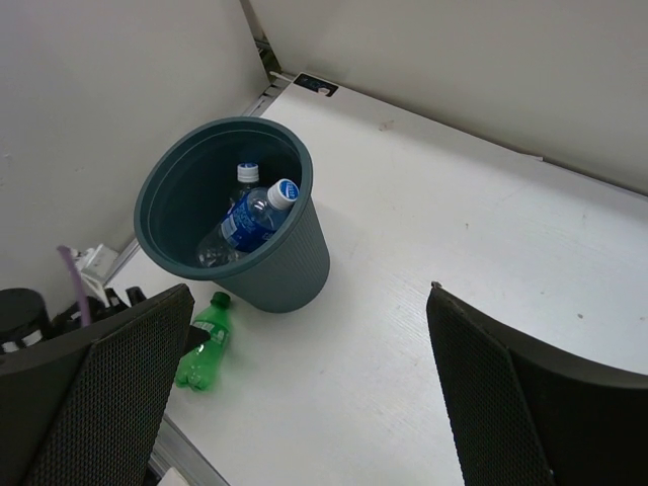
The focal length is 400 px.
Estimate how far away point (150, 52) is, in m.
0.70
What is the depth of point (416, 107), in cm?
77.5
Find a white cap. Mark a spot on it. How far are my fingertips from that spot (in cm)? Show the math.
Where the fingertips would meet: pixel (307, 293), depth ~ 14.9 cm
White cap: pixel (281, 194), depth ~ 44.0 cm
Ahead = object depth - fingertip depth = 44.0 - 14.9 = 29.1 cm
Right of the fingertips ~ -4.1 cm
Down from the fingertips ~ -7.7 cm
Total distance = sqrt(ahead**2 + right**2 + down**2) = sqrt(29.1**2 + (-4.1)**2 + (-7.7)**2) = 30.4 cm
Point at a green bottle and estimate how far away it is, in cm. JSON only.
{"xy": [198, 365], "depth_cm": 59.9}
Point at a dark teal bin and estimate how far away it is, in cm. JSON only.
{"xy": [185, 191], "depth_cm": 56.1}
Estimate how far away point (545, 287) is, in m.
0.58
